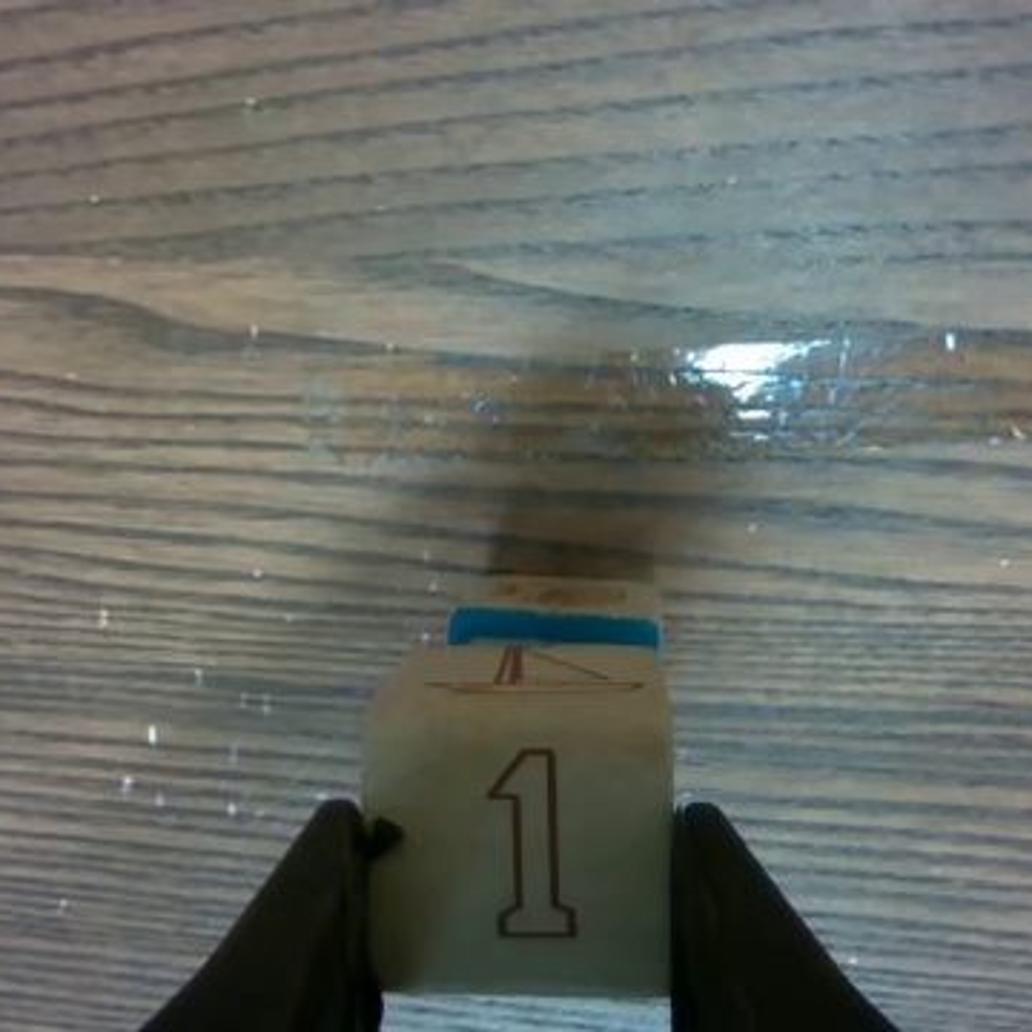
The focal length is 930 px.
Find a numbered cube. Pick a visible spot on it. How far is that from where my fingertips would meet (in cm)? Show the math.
Where the fingertips would meet: pixel (551, 854), depth ≈ 9.5 cm
Numbered cube: pixel (520, 758), depth ≈ 8.7 cm
Ahead = object depth − fingertip depth = 8.7 − 9.5 = -0.8 cm
Right of the fingertips ≈ -0.3 cm
Down from the fingertips ≈ -1.2 cm
Distance = √(ahead² + right² + down²) = √((-0.8)² + (-0.3)² + (-1.2)²) = 1.5 cm
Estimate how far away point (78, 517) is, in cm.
16.5
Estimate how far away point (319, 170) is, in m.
0.16
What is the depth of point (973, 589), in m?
0.15
